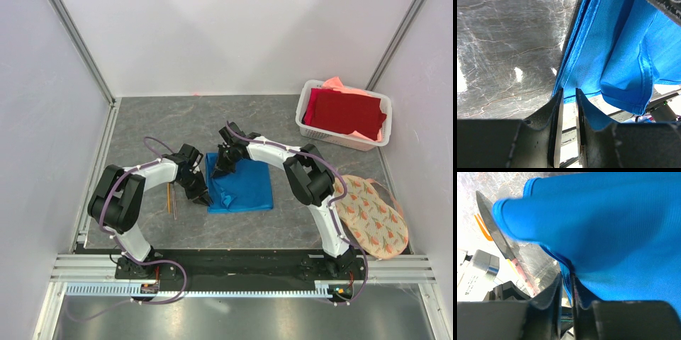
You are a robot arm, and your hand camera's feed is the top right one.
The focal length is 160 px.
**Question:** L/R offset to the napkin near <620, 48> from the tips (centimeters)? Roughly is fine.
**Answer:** Should be 4 cm right.

